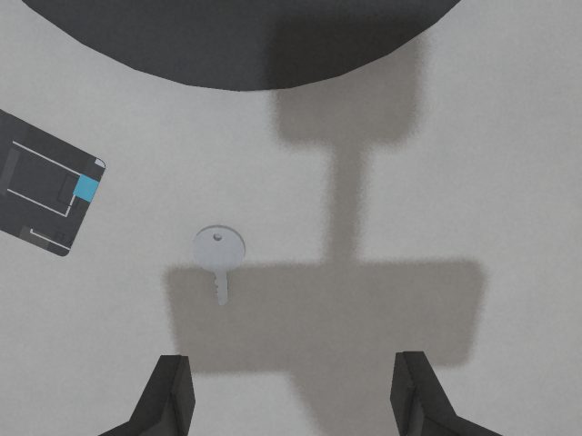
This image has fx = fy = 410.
Operator: What's the depth of the point at x=484, y=253 in this frame?
A) 44.0 cm
B) 20.3 cm
Robot: B) 20.3 cm
Operator: Between the point at x=348, y=11 and the key at x=219, y=254, what's closest to the camera?
A) the key at x=219, y=254
B) the point at x=348, y=11
Robot: B) the point at x=348, y=11
Operator: Distance of the point at x=55, y=122 from the lens?
A) 10.1 cm
B) 6.0 cm
C) 28.6 cm
D) 17.0 cm
Robot: D) 17.0 cm
Operator: Check the photo: how much farther is the point at x=521, y=401 than the point at x=553, y=148?
A) 6.6 cm
B) 11.1 cm
C) 18.6 cm
Robot: A) 6.6 cm
Operator: What distance separates the key at x=219, y=254 from the point at x=55, y=122?
A) 29.9 cm
B) 16.3 cm
C) 8.8 cm
D) 55.1 cm
Robot: C) 8.8 cm
